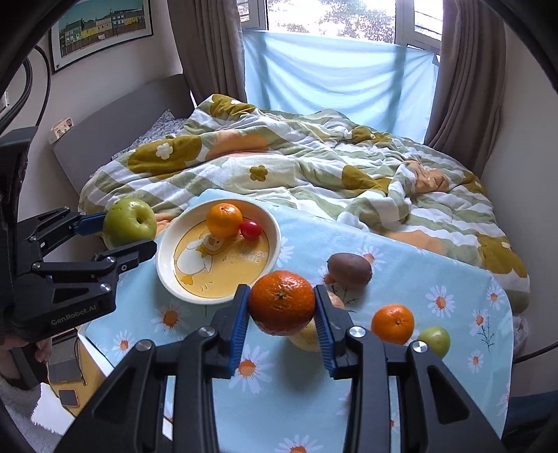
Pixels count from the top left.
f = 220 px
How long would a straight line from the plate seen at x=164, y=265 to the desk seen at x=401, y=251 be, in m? 0.394 metres
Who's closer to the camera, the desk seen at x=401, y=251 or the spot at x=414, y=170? the desk seen at x=401, y=251
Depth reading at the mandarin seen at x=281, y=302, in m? 0.103 metres
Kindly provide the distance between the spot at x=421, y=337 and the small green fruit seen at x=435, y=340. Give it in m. 0.022 metres
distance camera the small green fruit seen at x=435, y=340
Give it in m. 0.186 metres
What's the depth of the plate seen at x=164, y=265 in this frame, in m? 0.302 metres
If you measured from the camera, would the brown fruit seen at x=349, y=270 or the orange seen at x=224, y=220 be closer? the brown fruit
